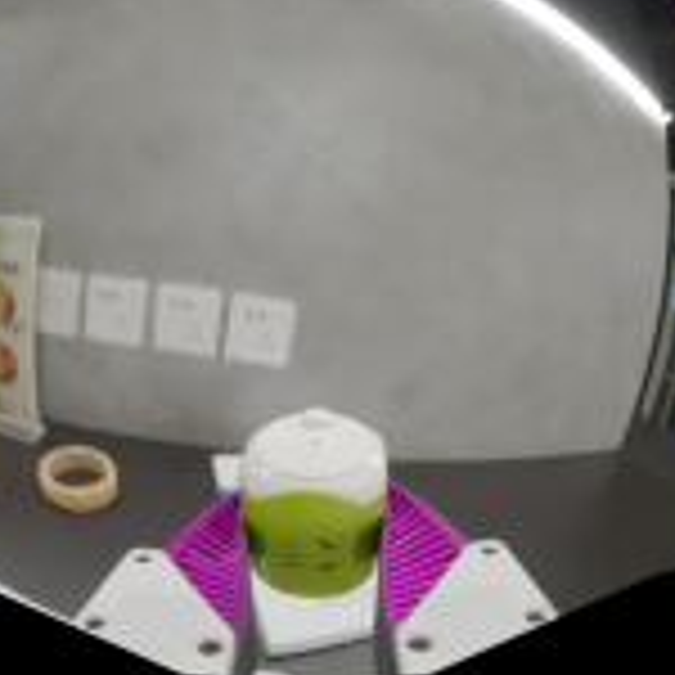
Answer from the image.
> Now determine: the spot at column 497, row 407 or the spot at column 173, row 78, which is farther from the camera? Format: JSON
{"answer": "spot at column 497, row 407"}
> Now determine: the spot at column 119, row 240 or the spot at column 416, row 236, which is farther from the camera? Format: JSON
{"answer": "spot at column 416, row 236"}
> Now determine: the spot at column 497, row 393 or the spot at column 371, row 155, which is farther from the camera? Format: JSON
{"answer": "spot at column 497, row 393"}
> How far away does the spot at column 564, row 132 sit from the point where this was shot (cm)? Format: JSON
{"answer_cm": 58.0}
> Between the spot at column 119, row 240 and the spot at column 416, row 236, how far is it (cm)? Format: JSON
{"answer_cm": 41.4}
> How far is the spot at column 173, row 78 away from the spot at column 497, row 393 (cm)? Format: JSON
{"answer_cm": 71.4}
